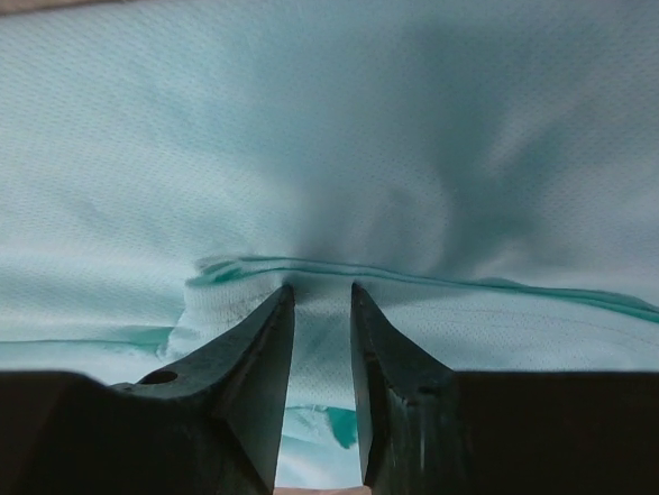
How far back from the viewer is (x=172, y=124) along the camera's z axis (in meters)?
0.12

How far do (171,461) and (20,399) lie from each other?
0.03m

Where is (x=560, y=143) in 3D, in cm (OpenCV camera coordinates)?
(6.2, -2.8, 11.6)

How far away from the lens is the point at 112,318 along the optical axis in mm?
173

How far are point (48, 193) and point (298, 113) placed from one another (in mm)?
80

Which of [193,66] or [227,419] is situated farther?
[193,66]

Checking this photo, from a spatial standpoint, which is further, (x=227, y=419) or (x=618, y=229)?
(x=618, y=229)

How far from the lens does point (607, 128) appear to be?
11.2cm

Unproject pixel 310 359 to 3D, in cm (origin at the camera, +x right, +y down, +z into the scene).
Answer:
(-0.8, 4.6, 18.0)

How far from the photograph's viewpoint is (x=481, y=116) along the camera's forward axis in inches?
4.46

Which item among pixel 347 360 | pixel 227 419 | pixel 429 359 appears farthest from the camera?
pixel 347 360

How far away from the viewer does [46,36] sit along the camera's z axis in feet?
0.33

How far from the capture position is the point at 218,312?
0.536ft

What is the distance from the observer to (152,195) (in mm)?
130

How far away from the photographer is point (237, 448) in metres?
0.07

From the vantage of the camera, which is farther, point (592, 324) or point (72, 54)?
point (592, 324)

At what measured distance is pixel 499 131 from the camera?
11.6 centimetres

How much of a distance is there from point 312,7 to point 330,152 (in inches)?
1.47

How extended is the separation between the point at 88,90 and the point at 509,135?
0.359 ft

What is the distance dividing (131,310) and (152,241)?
4.2cm

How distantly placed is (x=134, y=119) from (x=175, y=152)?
0.01 metres

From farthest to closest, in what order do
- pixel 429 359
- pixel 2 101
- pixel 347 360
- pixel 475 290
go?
1. pixel 347 360
2. pixel 475 290
3. pixel 2 101
4. pixel 429 359

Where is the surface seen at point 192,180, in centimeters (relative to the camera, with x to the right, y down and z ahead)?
(-3.9, -1.9, 12.7)
